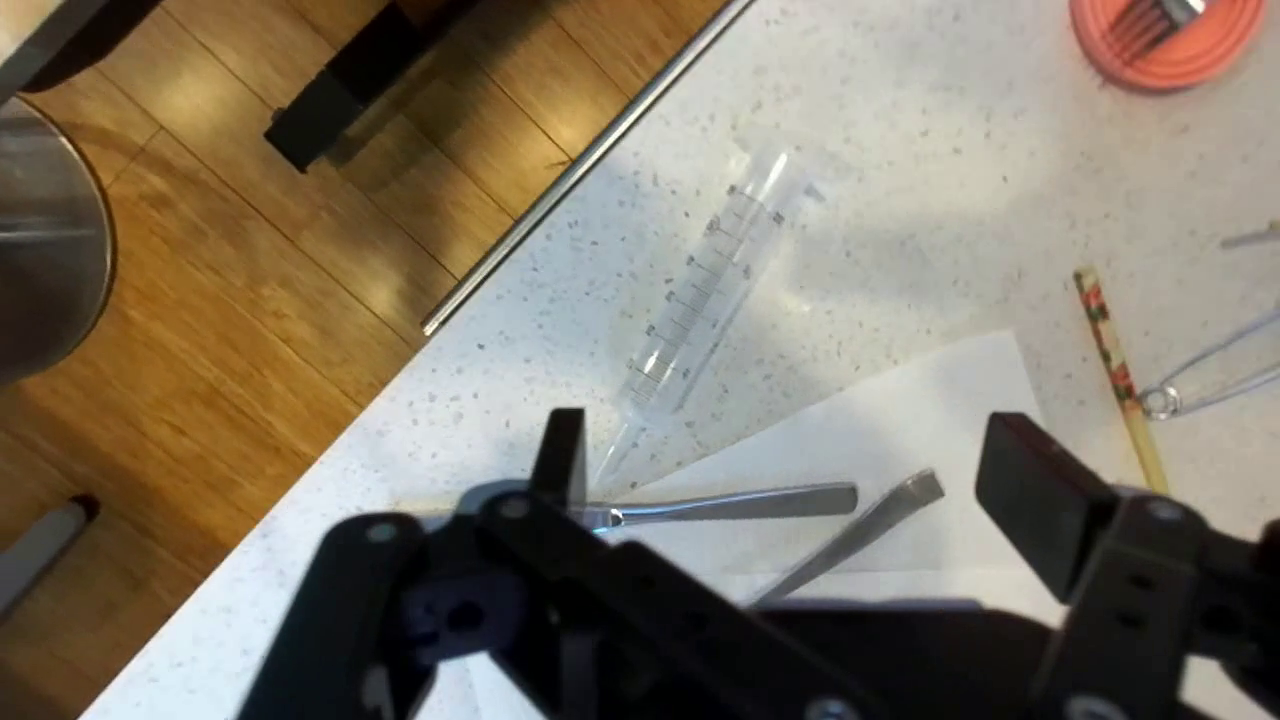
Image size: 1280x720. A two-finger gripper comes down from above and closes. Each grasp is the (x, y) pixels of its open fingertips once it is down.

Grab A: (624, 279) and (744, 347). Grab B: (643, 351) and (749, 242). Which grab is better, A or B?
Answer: A

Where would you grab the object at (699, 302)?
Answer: [[642, 283], [733, 335]]

